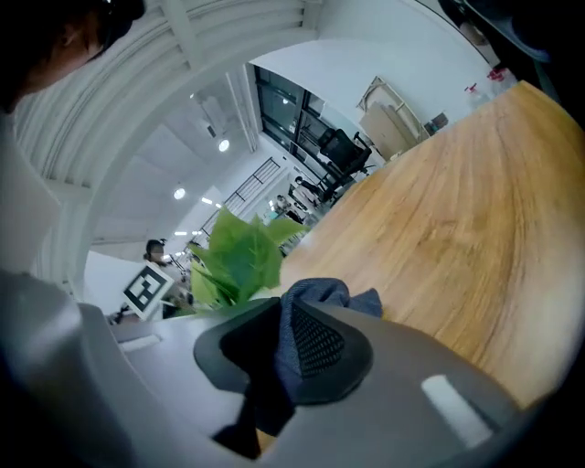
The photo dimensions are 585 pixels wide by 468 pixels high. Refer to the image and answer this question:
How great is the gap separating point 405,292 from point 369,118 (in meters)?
2.99

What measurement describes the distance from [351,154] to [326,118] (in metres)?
2.05

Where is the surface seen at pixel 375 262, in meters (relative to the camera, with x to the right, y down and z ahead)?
(0.146, 0.055, 0.212)

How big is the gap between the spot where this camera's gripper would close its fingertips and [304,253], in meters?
0.52

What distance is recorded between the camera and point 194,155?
476.2cm

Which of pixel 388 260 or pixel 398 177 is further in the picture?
pixel 398 177

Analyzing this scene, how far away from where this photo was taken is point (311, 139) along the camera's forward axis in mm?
4207

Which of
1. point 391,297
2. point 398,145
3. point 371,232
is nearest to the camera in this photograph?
point 391,297

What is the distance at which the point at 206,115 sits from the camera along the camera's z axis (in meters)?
3.55

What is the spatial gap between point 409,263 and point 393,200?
0.733 ft

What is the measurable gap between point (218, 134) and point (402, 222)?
6.91 meters

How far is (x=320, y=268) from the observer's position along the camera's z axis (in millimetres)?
378

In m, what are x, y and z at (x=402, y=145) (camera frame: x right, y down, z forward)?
(1.799, -1.365, 1.636)

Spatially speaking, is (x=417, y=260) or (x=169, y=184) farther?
(x=169, y=184)

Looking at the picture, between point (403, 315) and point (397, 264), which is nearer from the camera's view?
point (403, 315)

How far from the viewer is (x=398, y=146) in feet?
5.65

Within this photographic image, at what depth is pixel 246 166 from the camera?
6.27m

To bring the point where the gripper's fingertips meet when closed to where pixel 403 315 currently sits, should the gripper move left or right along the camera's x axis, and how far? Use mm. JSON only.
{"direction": "right", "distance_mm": 127}

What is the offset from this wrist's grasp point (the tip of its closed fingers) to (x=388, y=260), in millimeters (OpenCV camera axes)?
(162, -5, 83)

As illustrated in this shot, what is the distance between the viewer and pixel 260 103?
13.858 ft

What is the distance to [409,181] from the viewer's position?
0.943 feet

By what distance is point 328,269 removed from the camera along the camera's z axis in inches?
13.21

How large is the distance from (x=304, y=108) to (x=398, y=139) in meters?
2.91

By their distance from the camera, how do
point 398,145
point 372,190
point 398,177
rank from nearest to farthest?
point 398,177
point 372,190
point 398,145

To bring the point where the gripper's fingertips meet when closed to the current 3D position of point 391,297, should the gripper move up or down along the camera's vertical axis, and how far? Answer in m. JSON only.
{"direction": "down", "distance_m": 0.029}

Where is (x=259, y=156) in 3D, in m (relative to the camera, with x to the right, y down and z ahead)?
(-1.542, -3.694, 6.308)

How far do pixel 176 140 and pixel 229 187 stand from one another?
3.13m
